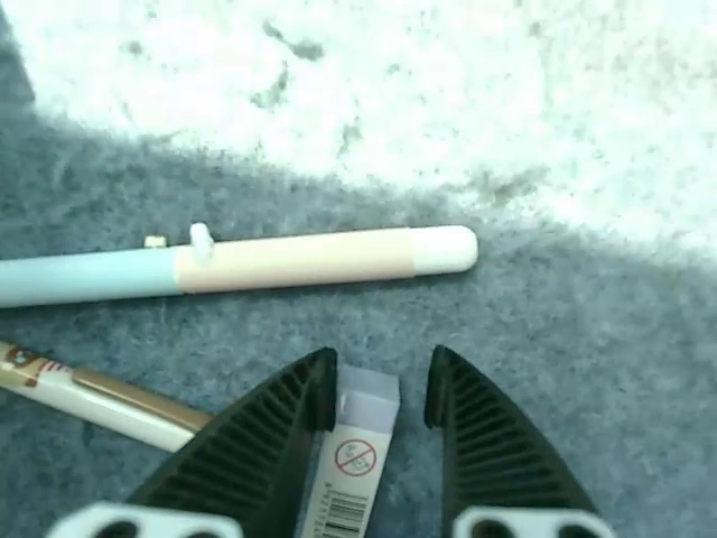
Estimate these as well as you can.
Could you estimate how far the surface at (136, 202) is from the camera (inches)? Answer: About 5.0 in
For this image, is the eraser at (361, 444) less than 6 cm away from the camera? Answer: No
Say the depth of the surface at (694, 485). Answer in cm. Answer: About 13.5 cm
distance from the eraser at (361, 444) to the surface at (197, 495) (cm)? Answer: About 4.9 cm
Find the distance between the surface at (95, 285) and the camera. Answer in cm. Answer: About 12.3 cm
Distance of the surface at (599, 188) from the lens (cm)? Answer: About 12.2 cm
